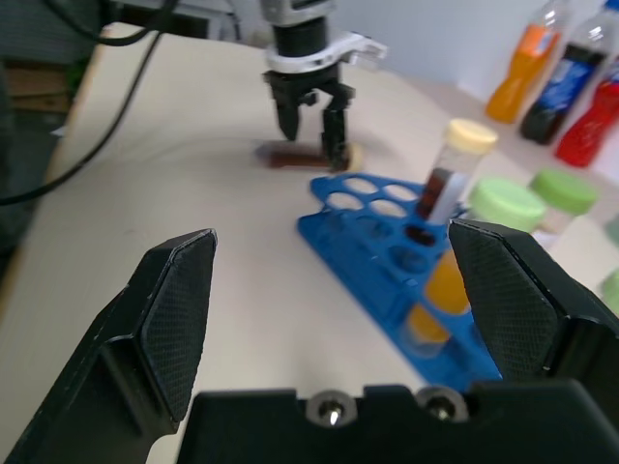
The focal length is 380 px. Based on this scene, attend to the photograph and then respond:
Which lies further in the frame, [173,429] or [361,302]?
[361,302]

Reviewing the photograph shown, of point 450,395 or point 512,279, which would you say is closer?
point 450,395

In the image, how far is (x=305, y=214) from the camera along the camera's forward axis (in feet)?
1.117

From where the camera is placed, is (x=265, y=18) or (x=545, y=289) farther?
(x=265, y=18)

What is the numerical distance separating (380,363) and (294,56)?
0.246 m

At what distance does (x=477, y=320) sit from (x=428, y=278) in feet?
0.481

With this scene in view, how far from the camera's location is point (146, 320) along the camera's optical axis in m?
0.062

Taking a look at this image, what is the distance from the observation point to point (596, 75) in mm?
632

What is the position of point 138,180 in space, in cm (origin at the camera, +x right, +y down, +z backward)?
(-13.9, -4.2, -31.9)

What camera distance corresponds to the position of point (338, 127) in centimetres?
36.1

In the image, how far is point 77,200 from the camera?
28.2 cm

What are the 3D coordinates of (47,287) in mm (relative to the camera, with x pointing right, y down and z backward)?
(-150, 33, -220)

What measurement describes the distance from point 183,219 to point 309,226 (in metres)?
0.102

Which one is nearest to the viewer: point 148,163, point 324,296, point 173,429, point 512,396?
point 512,396

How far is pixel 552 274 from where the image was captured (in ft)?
0.224

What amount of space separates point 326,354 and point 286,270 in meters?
0.073

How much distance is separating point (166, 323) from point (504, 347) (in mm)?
67

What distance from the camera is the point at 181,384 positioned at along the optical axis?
0.074 metres

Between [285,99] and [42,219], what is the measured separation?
212 mm

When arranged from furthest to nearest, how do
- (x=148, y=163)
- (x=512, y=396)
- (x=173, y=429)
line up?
(x=148, y=163) → (x=173, y=429) → (x=512, y=396)

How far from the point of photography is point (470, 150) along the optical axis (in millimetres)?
254

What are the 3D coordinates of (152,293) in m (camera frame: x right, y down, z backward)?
(-0.027, 0.011, -0.067)

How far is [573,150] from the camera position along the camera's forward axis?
64.0 cm
